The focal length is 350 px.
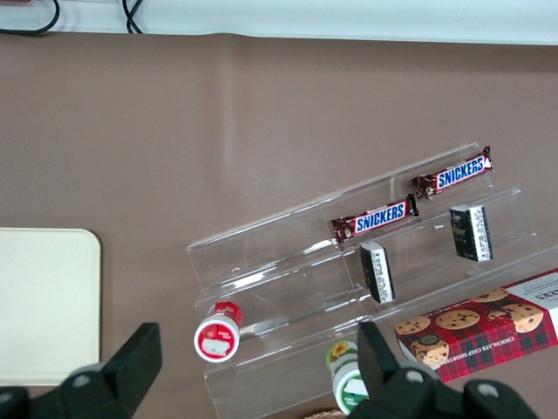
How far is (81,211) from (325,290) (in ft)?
1.41

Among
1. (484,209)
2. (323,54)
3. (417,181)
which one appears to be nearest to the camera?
(484,209)

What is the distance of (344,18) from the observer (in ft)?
1.96

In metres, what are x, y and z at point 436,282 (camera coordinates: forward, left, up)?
(0.589, -0.257, -0.128)

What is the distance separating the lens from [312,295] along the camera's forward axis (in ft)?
1.93

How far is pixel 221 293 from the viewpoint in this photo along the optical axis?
0.58 meters

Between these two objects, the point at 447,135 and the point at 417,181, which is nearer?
the point at 417,181

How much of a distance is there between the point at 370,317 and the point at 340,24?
1.623 feet

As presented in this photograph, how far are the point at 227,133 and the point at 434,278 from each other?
16.90 inches

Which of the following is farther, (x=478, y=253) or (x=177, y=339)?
(x=177, y=339)

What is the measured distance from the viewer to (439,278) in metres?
0.59

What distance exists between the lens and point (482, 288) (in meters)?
0.53

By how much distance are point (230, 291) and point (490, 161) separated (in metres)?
0.46

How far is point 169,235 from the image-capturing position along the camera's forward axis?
0.58 m

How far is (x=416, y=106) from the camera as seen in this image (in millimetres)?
597

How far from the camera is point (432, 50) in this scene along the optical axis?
60.4 centimetres

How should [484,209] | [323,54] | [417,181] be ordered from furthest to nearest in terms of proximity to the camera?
[323,54], [417,181], [484,209]

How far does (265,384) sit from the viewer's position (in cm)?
50.9

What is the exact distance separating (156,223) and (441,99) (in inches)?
20.87

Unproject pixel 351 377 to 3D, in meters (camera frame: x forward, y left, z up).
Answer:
(0.341, -0.066, -0.167)

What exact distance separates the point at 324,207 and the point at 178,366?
0.37m

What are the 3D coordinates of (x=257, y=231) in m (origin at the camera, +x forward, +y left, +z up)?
(0.584, 0.045, -0.042)

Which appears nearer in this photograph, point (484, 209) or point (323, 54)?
point (484, 209)
